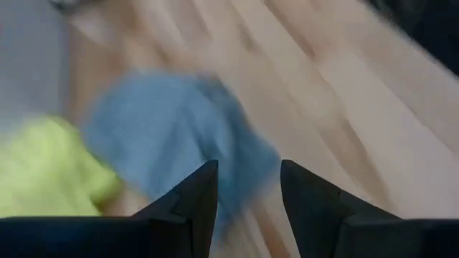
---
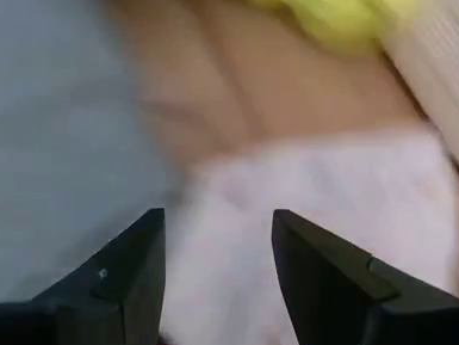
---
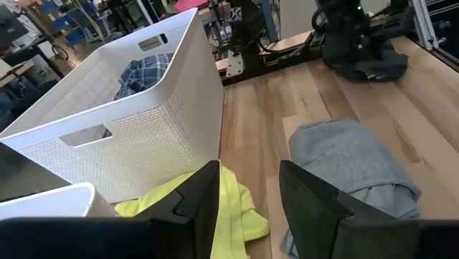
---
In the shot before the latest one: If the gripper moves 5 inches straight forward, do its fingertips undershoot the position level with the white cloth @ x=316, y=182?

no

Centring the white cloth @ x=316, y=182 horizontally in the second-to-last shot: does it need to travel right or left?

left

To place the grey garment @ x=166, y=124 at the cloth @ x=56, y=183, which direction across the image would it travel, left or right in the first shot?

left

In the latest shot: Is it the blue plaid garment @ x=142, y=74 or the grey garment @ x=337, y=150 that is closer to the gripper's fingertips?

grey garment

